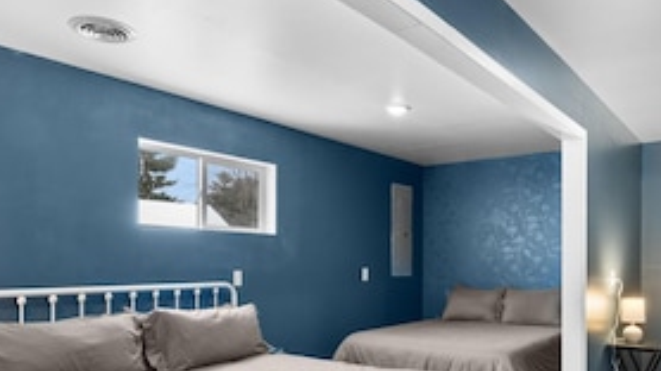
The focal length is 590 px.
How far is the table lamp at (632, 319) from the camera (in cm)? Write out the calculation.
Opposite edges: (632, 295), (632, 343)
Actual size: about 37.9 cm
Size in the image = 343 - 295 = 48 px
Distance from the camera = focal length * actual size / size in the image = 590 * 37.9 / 48 = 465.9 cm
